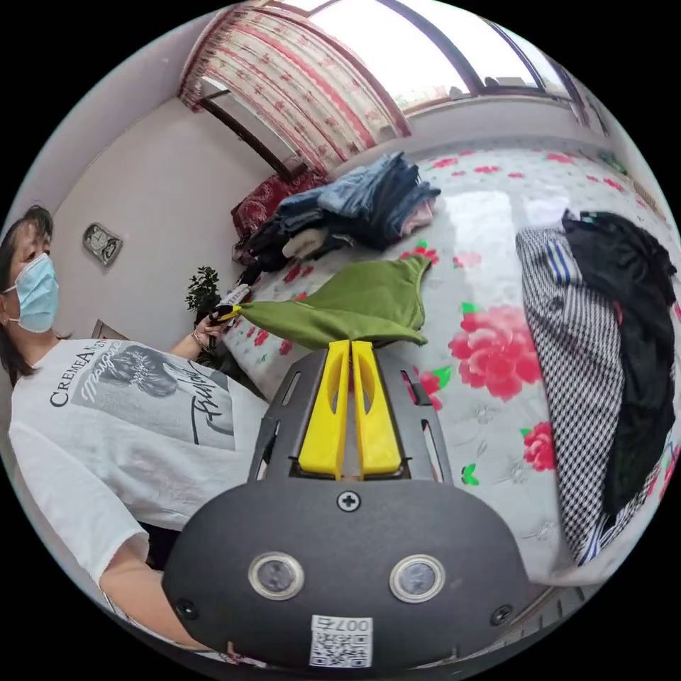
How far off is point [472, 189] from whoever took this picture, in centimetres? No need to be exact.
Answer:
Around 49 cm
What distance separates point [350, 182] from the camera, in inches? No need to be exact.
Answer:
Around 21 in
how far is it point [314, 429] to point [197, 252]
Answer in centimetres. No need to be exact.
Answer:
Around 208 cm
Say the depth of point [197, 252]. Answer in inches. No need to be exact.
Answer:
Around 56 in
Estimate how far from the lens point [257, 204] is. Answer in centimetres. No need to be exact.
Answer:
Around 127 cm
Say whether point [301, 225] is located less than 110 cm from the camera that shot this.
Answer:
Yes
